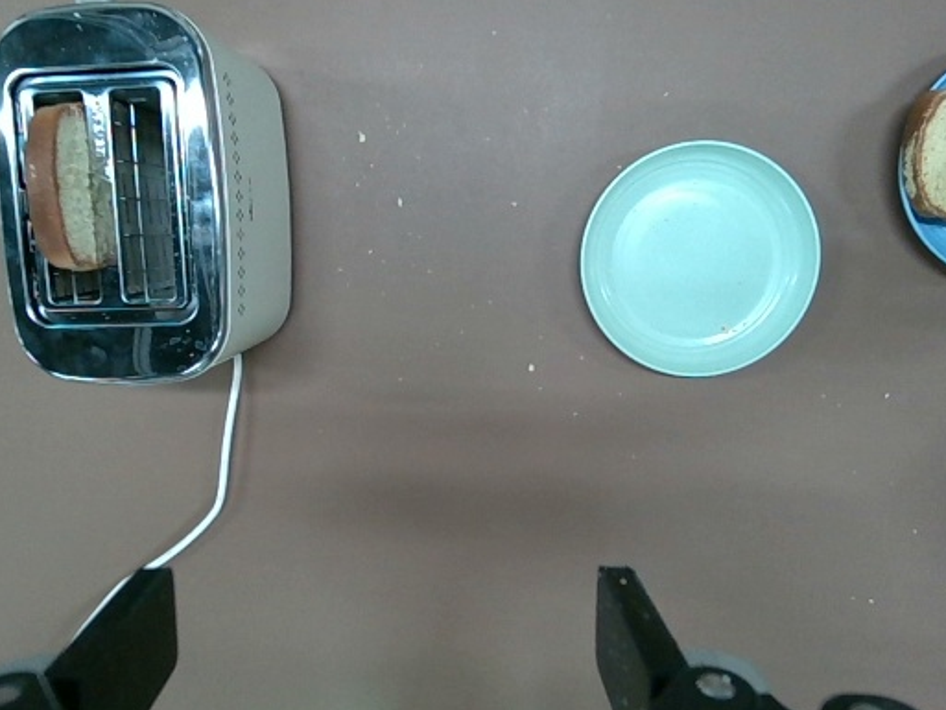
Q1. Fingertips to the silver toaster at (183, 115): how far? Give it in meters.
A1. 0.37 meters

Q2. To line the hand up with the slice at (69, 189), how far left or right, and how far up or down? Give it in meters.
A2. 0.21 meters to the left and 0.11 meters up

